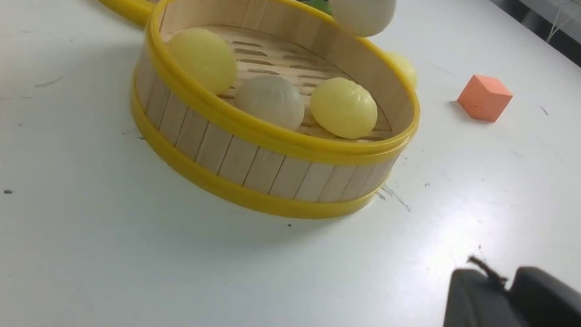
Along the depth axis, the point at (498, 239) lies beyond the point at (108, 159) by 99 mm.
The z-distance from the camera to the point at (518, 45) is 926 mm.
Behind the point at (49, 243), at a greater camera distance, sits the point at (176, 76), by 60 mm.
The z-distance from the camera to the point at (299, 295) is 357 mm.
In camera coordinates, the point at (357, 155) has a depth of 389 mm.
